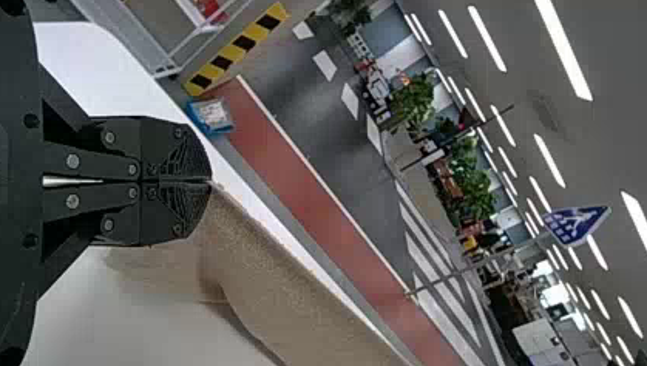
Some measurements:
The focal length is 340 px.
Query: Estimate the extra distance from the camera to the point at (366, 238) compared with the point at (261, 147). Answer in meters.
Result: 0.90
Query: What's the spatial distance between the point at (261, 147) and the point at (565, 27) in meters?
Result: 3.22
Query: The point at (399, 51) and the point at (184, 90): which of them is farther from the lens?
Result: point at (399, 51)
